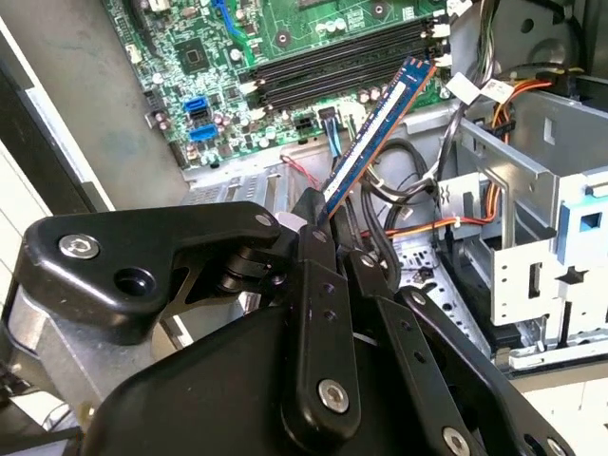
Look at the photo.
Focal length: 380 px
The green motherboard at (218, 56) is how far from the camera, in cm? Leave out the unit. 29.4
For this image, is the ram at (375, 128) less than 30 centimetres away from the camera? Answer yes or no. yes
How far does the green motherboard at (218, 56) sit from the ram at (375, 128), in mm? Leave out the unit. 203
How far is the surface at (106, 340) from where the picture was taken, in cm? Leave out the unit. 6.6
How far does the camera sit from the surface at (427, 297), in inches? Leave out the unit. 4.6
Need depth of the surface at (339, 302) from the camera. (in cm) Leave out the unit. 8.9
